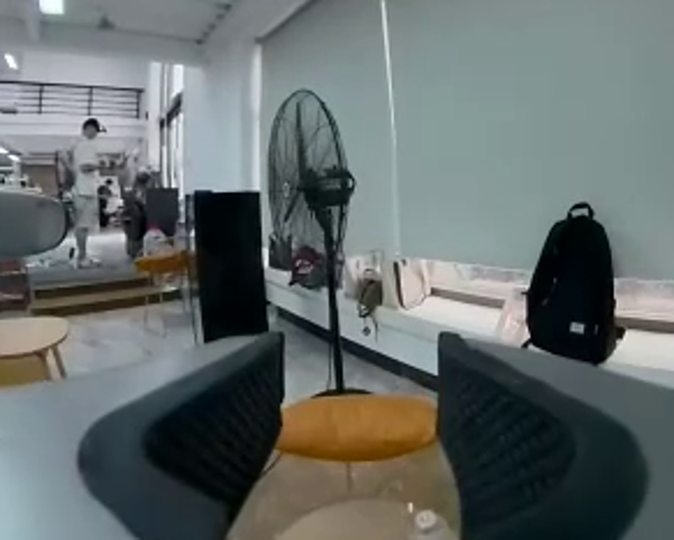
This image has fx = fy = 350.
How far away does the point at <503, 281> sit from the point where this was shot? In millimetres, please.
The camera is 1675 millimetres from the point at <503, 281>.
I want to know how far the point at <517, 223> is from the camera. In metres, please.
It's 1.329 metres away.
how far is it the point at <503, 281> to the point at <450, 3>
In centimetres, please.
141.4 centimetres or so.
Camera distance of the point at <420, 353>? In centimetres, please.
The camera is 169.1 centimetres from the point at <420, 353>.
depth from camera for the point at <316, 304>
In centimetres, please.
That's 232.5 centimetres.
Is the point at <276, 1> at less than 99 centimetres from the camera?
No
